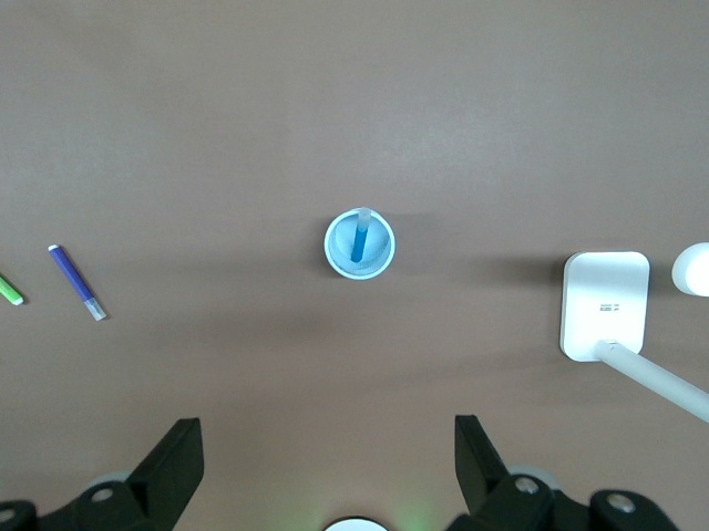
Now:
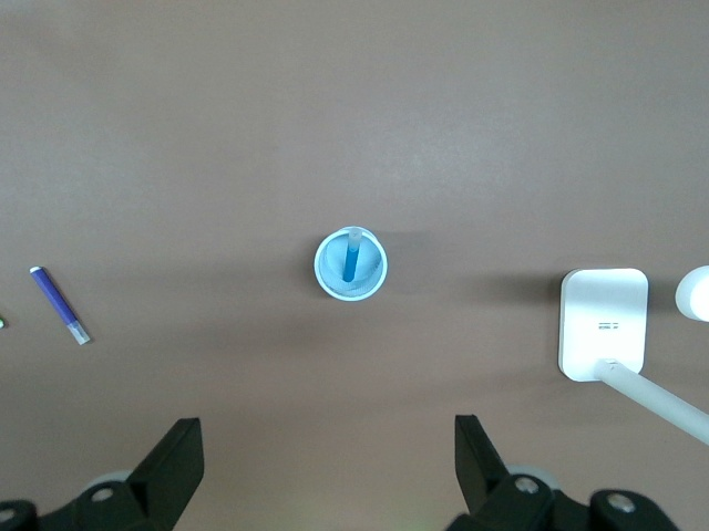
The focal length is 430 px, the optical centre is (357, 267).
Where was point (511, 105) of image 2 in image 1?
[518, 89]
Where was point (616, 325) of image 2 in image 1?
[617, 307]
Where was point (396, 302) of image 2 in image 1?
[402, 282]
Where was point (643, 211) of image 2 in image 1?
[646, 196]
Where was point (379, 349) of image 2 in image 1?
[385, 327]
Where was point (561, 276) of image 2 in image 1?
[564, 258]
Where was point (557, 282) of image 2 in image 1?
[560, 265]
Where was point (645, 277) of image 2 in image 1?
[646, 260]
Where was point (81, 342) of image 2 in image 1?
[97, 318]
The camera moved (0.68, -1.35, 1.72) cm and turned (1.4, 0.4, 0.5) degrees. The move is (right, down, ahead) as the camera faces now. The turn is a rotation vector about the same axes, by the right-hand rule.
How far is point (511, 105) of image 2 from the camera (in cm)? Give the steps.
In image 1: (518, 89)
Lens distortion: small
With the camera's turn undone = (518, 89) rotated by (-1.4, -0.4, -0.5) degrees = (512, 100)
Shift in y = 100 - 105 = -5 px, too small to triangulate
Depth ~ 58.8 cm
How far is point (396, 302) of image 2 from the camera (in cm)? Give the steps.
In image 1: (402, 282)
Lens distortion: small
With the camera's turn undone = (402, 282) rotated by (-1.4, -0.4, -0.5) degrees = (399, 292)
Shift in y = 292 - 302 = -10 px
Pixels from centre = 292 - 267 = 25 px
Depth = (focal length * move down - pixels from centre * move ahead) / shift = (430 * (-1.35) - 25 * 1.72) / (-10) = (-580.5 - 43) / (-10) = -623.5 / (-10) = 62.4 cm
